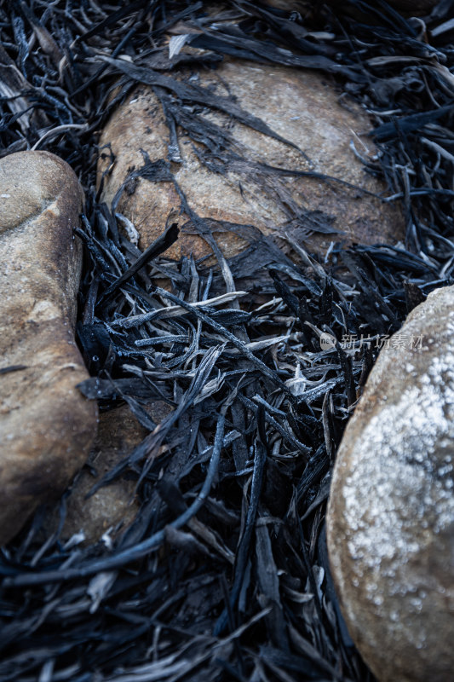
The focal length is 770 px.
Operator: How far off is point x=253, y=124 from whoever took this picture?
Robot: approx. 61.1 cm
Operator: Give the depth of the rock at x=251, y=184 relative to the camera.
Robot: approx. 59.1 cm
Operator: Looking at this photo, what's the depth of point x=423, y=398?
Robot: approx. 44.4 cm
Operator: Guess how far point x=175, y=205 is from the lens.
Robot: approx. 58.6 cm
